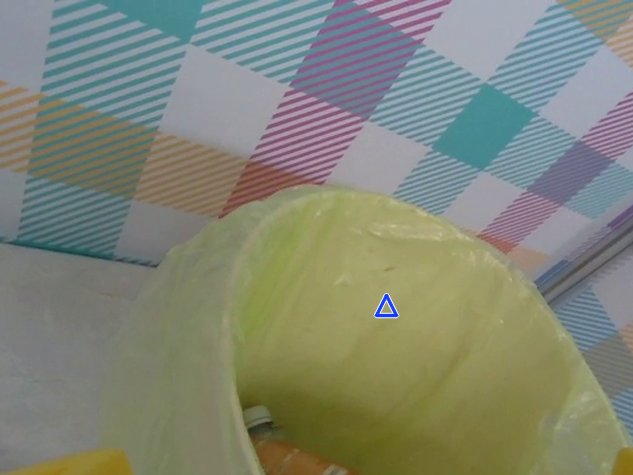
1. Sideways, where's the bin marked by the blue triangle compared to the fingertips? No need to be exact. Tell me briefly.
Maybe 15 millimeters to the right.
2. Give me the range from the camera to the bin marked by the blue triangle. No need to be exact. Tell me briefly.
Approximately 377 millimeters.
